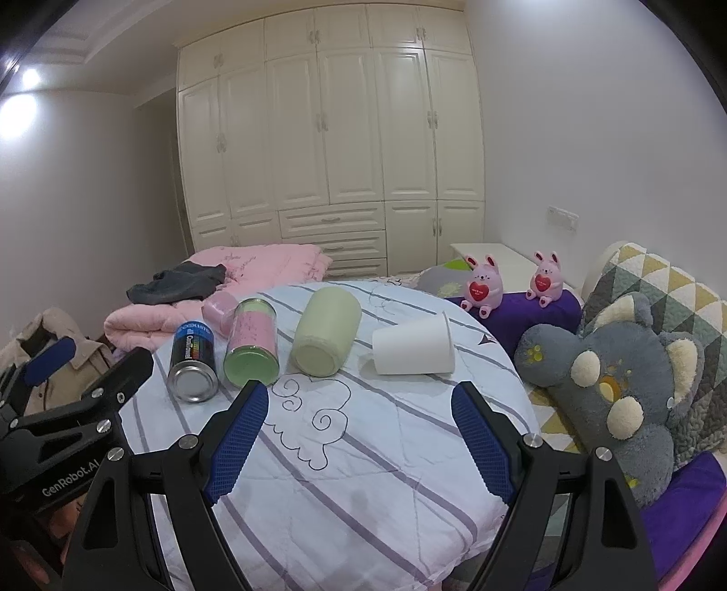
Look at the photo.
The camera's distance to the surface at <202, 387> comes out to 286mm.
From where the picture was taken, the surface at <473, 150> is about 1715mm away.
Measured point to point, the surface at <195, 350> and the surface at <296, 288> are 303mm apart.
Measured point to point, the surface at <365, 343> and the surface at <473, 150> are 2013mm apart.
